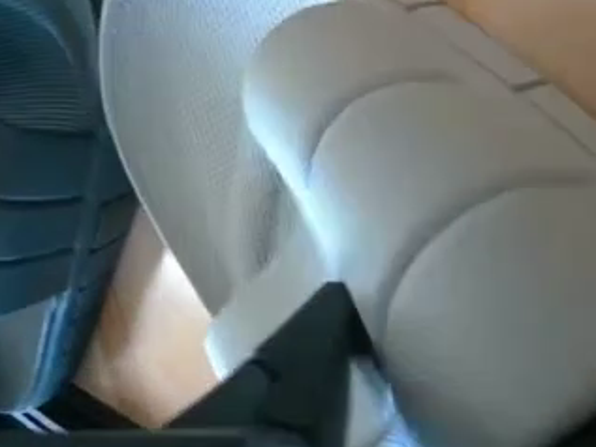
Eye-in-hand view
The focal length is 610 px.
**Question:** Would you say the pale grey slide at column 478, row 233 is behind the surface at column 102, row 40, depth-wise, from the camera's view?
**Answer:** Nope

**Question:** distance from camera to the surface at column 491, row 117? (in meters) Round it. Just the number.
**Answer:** 0.09

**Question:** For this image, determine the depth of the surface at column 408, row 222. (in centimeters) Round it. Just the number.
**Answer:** 8

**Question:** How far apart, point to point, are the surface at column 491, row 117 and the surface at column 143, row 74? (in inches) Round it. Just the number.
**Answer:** 3

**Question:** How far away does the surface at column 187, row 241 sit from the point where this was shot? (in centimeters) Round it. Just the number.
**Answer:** 16

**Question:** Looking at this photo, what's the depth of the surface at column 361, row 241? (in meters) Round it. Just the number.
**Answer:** 0.09

